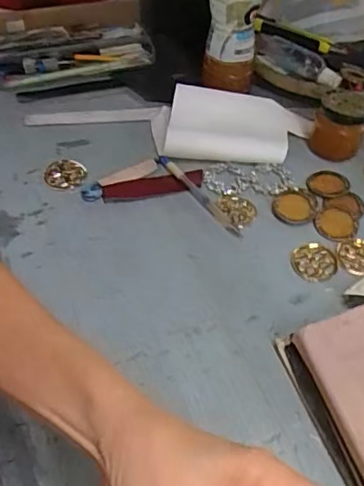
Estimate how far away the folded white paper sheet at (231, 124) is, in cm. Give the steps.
Edges: (155, 115), (306, 137)
Actual size across the line of sight ≈ 18.6 cm
Size in the image = √((306 - 155)² + (137 - 115)²) = 153 px
Focal length ≈ 530 px
Depth = focal length × actual size / size in the image = 530 × 18.6 / 153 = 64.4 cm
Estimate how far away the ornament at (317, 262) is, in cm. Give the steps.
Edges: (290, 262), (337, 262)
Actual size across the line of sight ≈ 4.8 cm
Size in the image = 337 - 290 = 47 px
Depth = focal length × actual size / size in the image = 530 × 4.8 / 47 = 54.1 cm
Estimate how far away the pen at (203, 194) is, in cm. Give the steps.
Edges: (162, 156), (240, 235)
Actual size across the line of sight ≈ 12.3 cm
Size in the image = √((240 - 162)² + (235 - 156)²) = 111 px
Depth = focal length × actual size / size in the image = 530 × 12.3 / 111 = 58.7 cm
